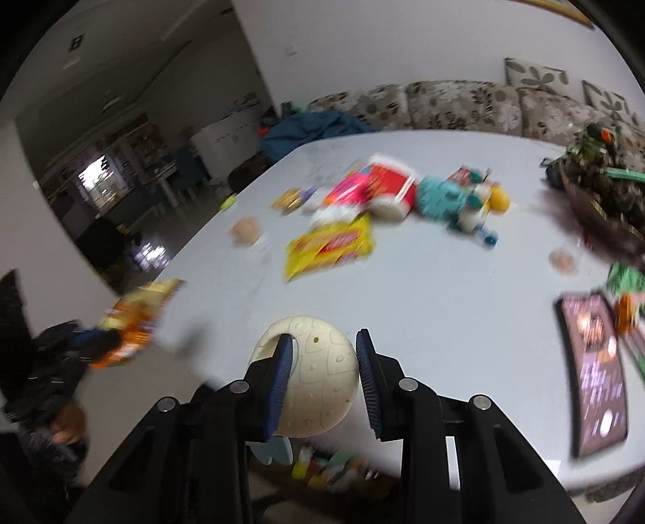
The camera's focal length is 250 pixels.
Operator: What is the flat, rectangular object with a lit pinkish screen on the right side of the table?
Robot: It is a smartphone.
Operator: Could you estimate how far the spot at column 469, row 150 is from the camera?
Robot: 44.6 cm
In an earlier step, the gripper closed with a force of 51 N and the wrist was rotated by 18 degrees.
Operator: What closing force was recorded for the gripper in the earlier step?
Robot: The recorded closing force was 51 N.
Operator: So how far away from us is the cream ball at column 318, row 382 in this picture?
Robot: 10.5 cm
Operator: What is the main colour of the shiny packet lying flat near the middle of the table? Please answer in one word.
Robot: Yellow
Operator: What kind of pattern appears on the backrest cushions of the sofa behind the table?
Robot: The backrest cushions have a floral pattern.
